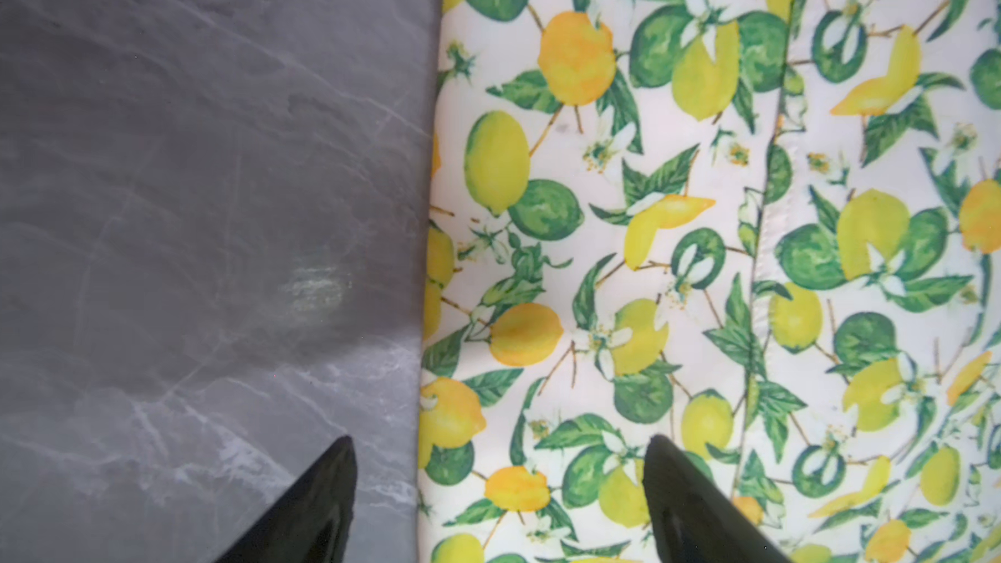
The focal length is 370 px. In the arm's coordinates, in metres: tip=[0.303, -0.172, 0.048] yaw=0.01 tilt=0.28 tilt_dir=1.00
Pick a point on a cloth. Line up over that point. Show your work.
Cloth: pixel (740, 232)
Going straight down, the gripper lands at: (484, 379)
Error right in the image ~ 0.088 m
Error up in the image ~ 0.045 m
Image right, in the arm's axes = (cos(yaw), sin(yaw)) = (cos(0.01), sin(0.01)) = (1.000, 0.010)
Image up, in the arm's axes = (-sin(yaw), cos(yaw)) = (-0.010, 1.000)
Move = error right * image right + error up * image up = 0.088 * (1.000, 0.010) + 0.045 * (-0.010, 1.000) = (0.088, 0.046) m
New position = tip + move = (0.303, -0.172) + (0.088, 0.046) = (0.391, -0.126) m
Distance to move = sqrt(0.088**2 + 0.046**2) = 0.099 m
Lined up already (within 0.02 m)? 0.099 >= 0.02, so no
